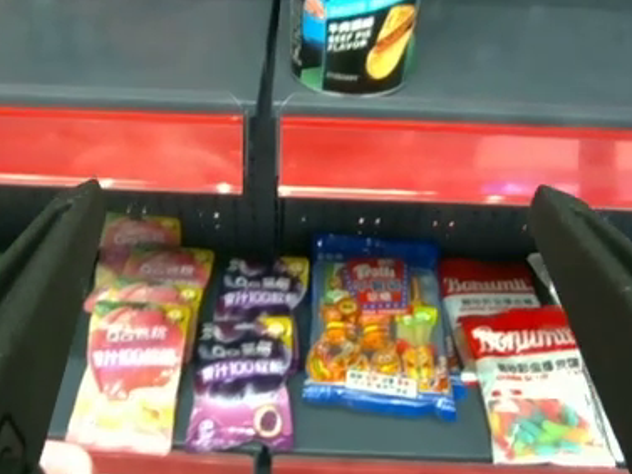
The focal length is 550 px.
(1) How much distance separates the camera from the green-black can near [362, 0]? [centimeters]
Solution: 24.5 centimeters
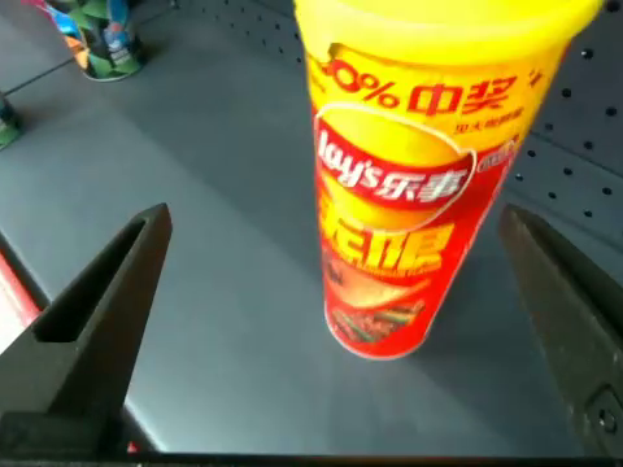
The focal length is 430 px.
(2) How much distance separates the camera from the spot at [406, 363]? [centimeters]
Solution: 25.2 centimeters
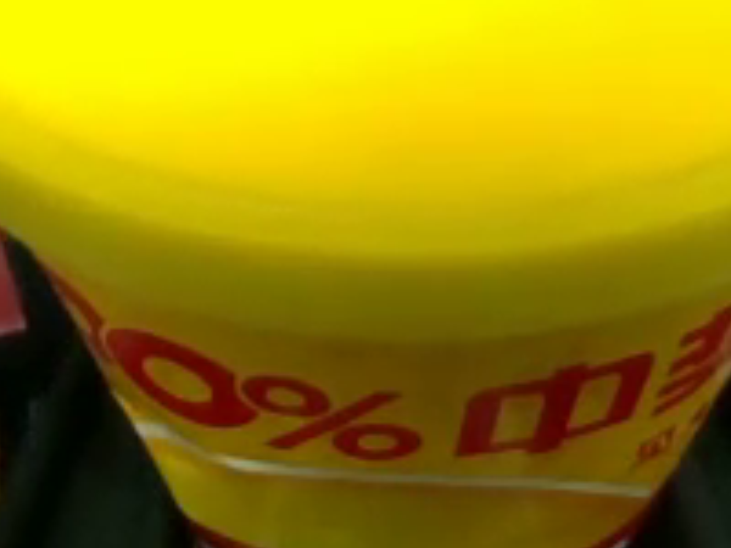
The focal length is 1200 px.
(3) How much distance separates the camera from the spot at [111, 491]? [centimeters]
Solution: 8.4 centimeters
